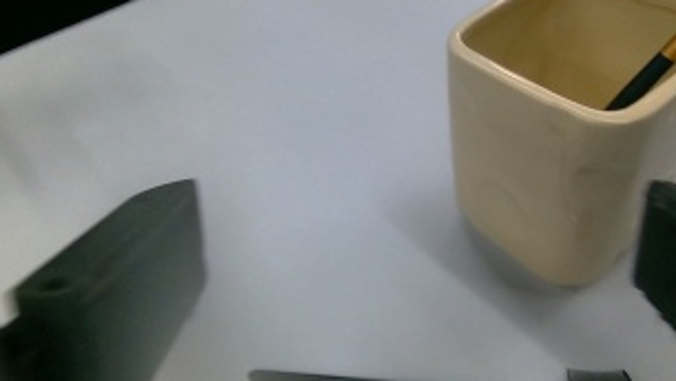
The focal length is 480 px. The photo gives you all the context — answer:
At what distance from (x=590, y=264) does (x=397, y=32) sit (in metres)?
0.255

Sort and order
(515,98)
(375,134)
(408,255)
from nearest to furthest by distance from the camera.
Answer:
(515,98) → (408,255) → (375,134)

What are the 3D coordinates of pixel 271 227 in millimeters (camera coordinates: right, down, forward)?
(-38, 21, 283)

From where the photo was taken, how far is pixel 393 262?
0.251 m

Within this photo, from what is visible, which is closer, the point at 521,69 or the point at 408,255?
the point at 521,69

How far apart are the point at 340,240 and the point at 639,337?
5.87 inches

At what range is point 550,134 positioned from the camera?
15.5cm

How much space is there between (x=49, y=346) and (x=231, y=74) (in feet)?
1.176

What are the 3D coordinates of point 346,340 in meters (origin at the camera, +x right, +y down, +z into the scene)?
(0.005, 0.070, 0.230)

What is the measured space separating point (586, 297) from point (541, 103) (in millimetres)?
113

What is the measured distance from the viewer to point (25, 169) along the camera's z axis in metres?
0.366

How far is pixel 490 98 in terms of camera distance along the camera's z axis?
6.68 inches

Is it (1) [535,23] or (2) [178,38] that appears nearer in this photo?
(1) [535,23]

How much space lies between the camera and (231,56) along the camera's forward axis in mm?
411

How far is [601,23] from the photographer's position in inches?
7.81

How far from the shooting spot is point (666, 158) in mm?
166

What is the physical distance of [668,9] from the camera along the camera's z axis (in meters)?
0.173

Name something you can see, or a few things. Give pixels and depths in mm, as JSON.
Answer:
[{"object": "cream square cup", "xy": [577, 118], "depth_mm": 143}]
